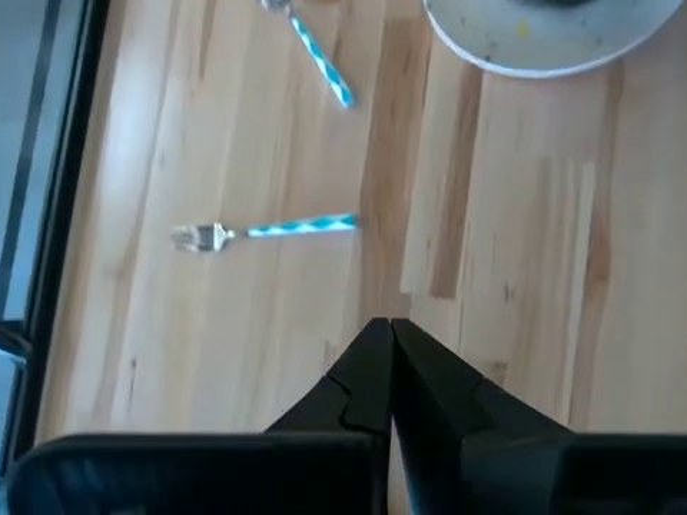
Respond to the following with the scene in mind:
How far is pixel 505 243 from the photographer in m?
0.347

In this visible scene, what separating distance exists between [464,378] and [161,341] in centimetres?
42.2

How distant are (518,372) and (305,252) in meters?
0.196

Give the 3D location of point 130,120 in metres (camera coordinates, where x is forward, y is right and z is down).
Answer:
(0.485, -0.220, -0.142)

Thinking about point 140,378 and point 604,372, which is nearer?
point 604,372

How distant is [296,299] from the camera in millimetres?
401

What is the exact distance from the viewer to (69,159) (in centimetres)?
49.5

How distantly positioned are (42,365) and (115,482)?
0.547 meters

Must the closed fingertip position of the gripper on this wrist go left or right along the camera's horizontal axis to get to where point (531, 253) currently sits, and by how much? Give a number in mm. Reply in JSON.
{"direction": "right", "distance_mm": 127}

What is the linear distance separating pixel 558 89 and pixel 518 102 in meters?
0.030

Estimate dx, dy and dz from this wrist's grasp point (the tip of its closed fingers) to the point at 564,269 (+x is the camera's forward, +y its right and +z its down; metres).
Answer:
(0.222, 0.148, -0.011)

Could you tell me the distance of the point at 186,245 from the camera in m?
0.445

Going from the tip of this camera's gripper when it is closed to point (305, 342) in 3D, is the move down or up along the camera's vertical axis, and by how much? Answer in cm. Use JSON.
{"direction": "down", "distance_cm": 5.2}

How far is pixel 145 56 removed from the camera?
0.487m

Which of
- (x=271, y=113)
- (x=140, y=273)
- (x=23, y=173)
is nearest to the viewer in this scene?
(x=271, y=113)

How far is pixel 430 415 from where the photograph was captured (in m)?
0.072

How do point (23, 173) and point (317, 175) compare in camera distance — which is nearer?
point (317, 175)

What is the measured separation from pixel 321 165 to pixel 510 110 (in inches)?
6.30

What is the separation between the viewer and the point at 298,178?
412 millimetres

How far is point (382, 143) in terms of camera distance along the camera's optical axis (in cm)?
38.8

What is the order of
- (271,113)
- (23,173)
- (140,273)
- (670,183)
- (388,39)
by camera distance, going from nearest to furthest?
(670,183)
(388,39)
(271,113)
(140,273)
(23,173)

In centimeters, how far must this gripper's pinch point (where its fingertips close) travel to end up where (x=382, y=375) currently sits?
3.5

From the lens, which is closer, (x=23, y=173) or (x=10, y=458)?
(x=10, y=458)

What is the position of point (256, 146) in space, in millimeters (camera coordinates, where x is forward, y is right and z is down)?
(430, -80, -102)

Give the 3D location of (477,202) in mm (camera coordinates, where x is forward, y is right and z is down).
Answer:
(357, 104, -43)

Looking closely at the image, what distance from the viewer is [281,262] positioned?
0.409 m

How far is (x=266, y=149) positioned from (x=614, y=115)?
0.931 ft
